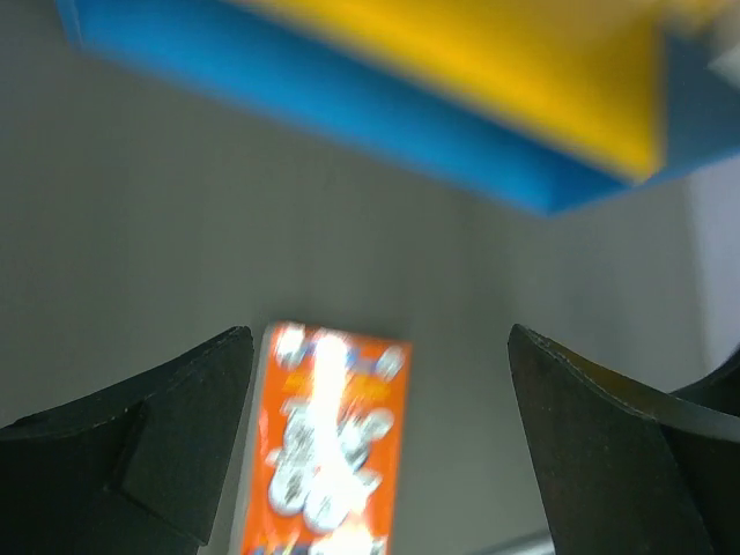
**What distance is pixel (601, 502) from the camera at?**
About 87 millimeters

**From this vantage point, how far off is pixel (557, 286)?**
About 542 millimeters

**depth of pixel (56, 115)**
About 340 millimeters

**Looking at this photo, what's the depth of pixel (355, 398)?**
About 387 millimeters

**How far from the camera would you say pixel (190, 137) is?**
About 381 millimeters

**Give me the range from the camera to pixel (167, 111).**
About 375 millimeters

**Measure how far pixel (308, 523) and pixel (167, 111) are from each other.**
About 356 millimeters

